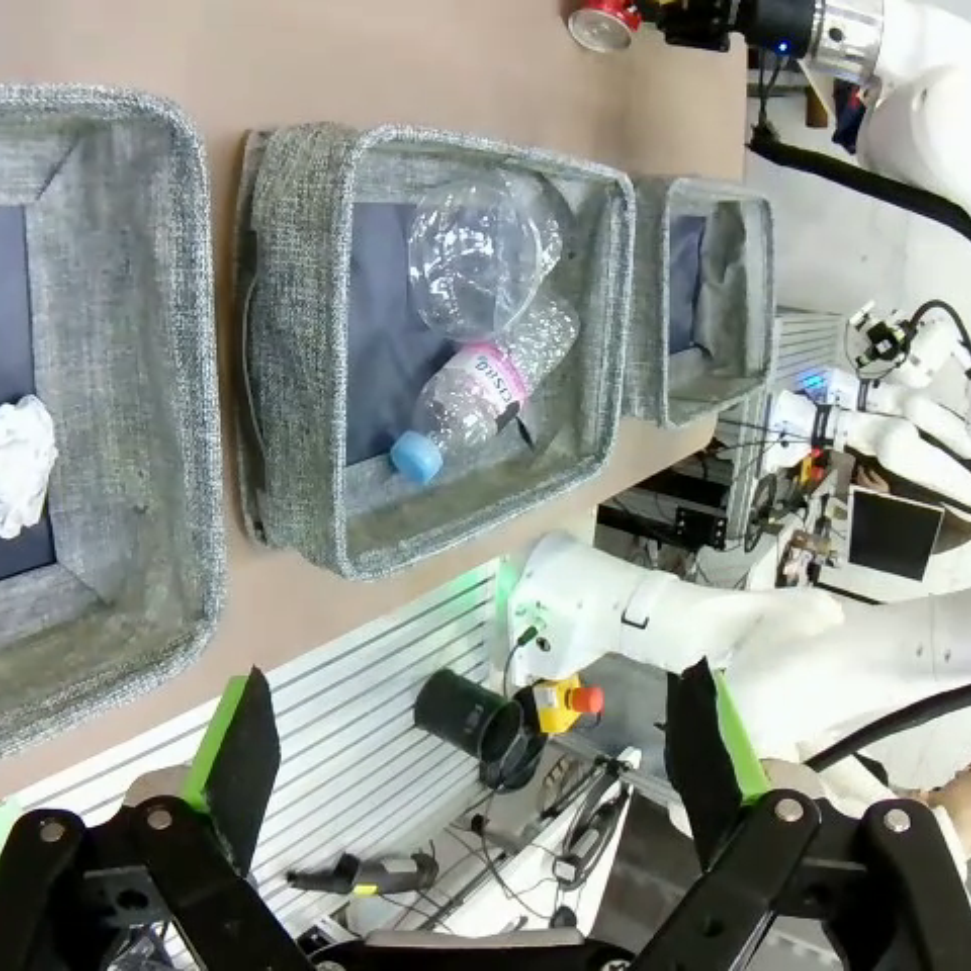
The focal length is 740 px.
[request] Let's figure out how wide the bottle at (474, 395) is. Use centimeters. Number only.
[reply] 5.4
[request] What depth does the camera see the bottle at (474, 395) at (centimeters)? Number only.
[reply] 45.2
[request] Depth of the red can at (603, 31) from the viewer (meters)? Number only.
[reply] 0.489
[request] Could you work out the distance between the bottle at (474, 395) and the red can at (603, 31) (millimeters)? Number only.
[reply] 325
